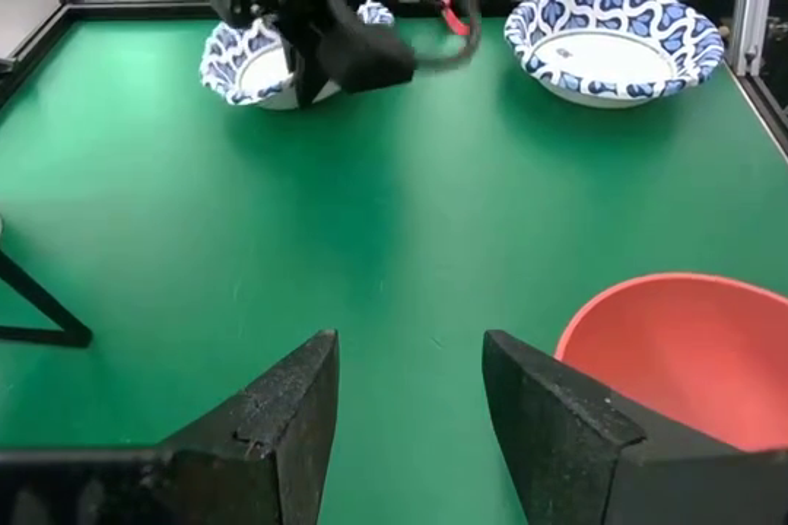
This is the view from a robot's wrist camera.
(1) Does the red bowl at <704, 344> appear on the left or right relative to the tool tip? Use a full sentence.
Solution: In this image, the red bowl at <704, 344> sits on the gripper's right.
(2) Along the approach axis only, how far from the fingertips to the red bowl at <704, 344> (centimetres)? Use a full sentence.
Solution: Along where the gripper points, the separation between its tips and the red bowl at <704, 344> is 13 cm.
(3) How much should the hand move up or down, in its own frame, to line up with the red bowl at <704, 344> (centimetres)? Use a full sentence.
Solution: The TCP, moving up or down in gripper coordinates to center on the red bowl at <704, 344>, needs to go 7 cm down.
